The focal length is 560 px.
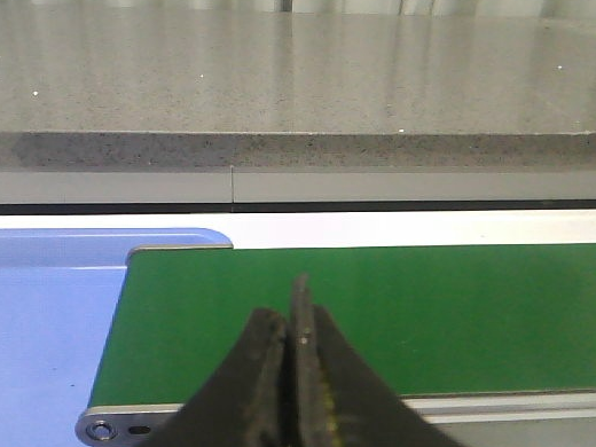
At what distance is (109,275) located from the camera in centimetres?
49.7

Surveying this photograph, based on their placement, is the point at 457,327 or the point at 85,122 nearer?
the point at 457,327

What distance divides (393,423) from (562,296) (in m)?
0.381

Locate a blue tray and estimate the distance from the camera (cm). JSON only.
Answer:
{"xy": [0, 344], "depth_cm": 42.1}

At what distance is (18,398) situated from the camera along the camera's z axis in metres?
0.381

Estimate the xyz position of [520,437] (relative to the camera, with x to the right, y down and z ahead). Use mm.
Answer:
(150, 144, 389)

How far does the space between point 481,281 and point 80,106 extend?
0.439 m

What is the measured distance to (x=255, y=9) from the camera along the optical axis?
108.4 centimetres

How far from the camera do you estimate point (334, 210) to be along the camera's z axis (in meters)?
0.625

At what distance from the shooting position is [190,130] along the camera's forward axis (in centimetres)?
55.7

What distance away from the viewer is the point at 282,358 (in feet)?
0.307

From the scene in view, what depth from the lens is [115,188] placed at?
58.2cm

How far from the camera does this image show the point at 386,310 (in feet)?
1.248

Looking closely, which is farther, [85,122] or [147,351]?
[85,122]

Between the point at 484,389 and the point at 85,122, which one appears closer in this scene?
the point at 484,389

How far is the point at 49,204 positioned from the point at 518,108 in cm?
52.9

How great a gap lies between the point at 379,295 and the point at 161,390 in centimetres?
16.1

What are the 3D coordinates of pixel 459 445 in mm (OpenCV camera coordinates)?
(18, 25, 66)
